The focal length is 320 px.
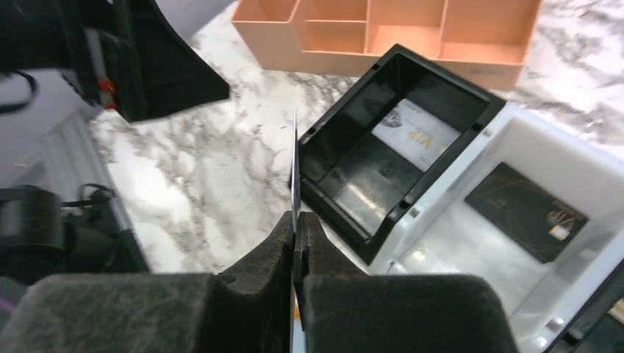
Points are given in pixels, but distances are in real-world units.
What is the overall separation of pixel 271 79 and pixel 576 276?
15.60 inches

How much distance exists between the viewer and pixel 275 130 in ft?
1.370

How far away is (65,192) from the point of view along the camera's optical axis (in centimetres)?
49.2

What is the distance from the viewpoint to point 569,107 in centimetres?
32.0

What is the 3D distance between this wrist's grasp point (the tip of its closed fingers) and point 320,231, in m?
0.036

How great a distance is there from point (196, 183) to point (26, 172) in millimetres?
354

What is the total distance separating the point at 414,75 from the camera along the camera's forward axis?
1.045 feet

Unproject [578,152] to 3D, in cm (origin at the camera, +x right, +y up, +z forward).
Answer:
(19.3, 1.9, 23.1)

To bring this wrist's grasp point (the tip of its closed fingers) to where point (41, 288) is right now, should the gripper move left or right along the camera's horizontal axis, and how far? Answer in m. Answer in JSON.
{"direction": "left", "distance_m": 0.022}

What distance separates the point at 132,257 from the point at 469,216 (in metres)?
0.402

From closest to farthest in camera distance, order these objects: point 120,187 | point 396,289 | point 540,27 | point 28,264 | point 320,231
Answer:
point 396,289
point 320,231
point 28,264
point 540,27
point 120,187

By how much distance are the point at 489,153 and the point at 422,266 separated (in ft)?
0.405

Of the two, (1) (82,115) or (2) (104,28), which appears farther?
(1) (82,115)

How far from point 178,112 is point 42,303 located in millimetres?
221

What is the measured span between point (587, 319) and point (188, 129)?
1.551 feet

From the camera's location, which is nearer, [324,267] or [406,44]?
[324,267]

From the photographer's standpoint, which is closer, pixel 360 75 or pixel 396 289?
pixel 396 289

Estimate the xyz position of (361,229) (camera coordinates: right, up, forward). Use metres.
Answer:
(0.043, -0.046, 0.293)

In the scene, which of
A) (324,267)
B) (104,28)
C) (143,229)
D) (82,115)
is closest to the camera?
(324,267)

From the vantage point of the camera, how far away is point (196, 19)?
56.1 centimetres

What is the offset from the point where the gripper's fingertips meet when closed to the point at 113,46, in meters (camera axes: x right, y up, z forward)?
(-0.109, 0.094, 0.032)

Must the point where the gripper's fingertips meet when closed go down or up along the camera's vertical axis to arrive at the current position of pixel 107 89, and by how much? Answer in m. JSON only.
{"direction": "up", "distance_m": 0.077}

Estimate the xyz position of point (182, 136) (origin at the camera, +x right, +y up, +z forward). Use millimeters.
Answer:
(-192, 62, 463)

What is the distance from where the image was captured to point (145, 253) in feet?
1.338

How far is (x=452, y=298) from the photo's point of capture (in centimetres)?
3.2

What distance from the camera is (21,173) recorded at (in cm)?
54.1

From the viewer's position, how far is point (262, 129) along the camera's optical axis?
424mm
